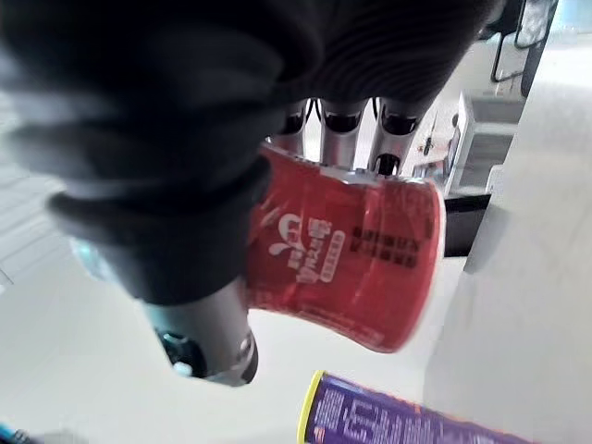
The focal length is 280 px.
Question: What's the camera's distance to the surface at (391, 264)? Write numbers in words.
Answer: Nine centimetres.

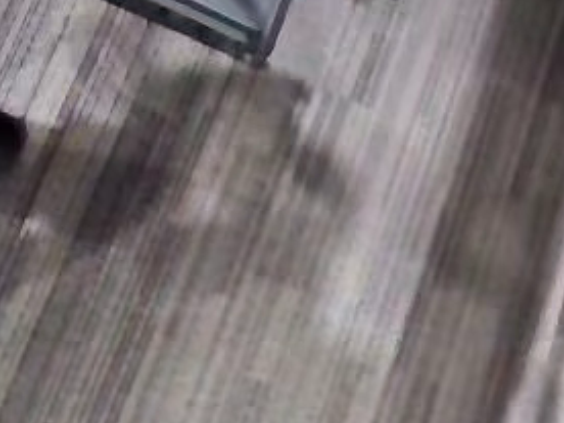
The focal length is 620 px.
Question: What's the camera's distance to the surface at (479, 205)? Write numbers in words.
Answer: Sixty-nine centimetres.

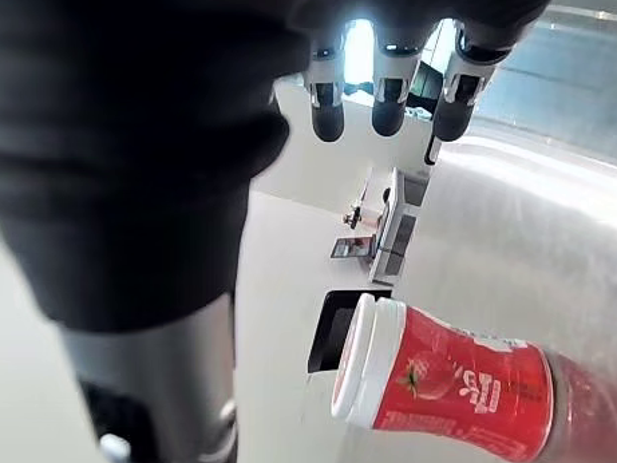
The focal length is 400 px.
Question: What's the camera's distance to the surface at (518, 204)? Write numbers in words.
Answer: Thirty-one centimetres.

